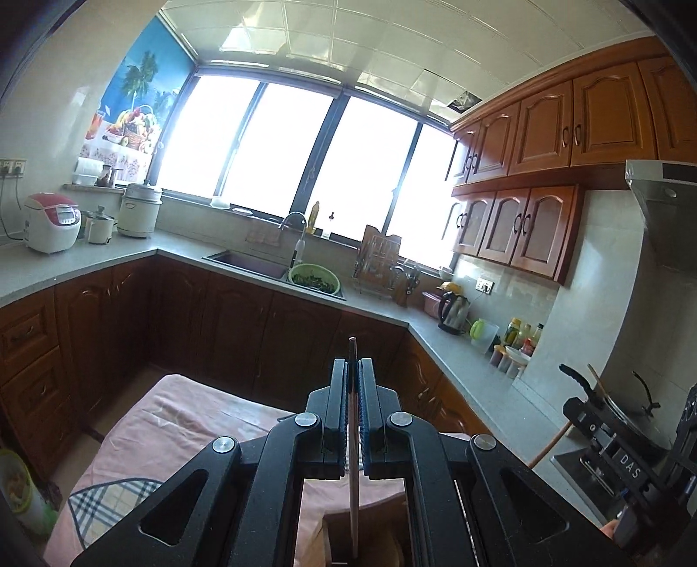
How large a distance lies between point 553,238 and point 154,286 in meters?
1.95

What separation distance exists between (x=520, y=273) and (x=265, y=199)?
6.025ft

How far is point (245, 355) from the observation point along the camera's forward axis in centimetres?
135.9

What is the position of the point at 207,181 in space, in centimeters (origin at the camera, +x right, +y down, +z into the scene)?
(-115.1, -92.4, 174.5)

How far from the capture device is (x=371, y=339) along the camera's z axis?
1410 millimetres

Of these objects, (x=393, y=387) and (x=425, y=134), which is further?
(x=425, y=134)

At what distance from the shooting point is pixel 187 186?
172.5 centimetres

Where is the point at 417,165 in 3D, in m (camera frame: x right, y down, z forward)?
(0.526, -1.080, 1.932)

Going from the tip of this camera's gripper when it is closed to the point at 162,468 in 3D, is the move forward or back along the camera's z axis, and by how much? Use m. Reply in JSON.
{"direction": "forward", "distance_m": 0.133}

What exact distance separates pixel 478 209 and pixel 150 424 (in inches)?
70.86

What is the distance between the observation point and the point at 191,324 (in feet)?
4.18

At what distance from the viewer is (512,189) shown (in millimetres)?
1170

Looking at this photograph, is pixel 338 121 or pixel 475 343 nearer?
pixel 475 343

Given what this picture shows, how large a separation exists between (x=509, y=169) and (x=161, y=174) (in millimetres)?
2496

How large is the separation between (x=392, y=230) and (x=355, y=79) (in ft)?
4.19

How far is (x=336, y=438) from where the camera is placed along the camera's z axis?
70mm

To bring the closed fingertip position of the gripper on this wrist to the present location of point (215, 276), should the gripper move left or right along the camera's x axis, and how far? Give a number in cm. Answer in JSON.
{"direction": "left", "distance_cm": 68.9}

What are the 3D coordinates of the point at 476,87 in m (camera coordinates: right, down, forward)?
(0.761, -1.300, 1.126)

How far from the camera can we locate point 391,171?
6.309ft

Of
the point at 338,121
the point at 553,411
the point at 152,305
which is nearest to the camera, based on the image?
the point at 553,411

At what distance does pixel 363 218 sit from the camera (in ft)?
6.53

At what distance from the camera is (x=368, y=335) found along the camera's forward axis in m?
1.40

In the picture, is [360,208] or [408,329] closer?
[408,329]

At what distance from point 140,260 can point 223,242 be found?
74.5 cm

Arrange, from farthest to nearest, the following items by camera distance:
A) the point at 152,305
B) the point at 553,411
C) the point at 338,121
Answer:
the point at 338,121, the point at 152,305, the point at 553,411

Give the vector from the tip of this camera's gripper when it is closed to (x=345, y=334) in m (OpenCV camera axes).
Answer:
(-0.039, 0.149, 1.255)

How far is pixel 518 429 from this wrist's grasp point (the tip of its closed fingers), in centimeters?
76.5
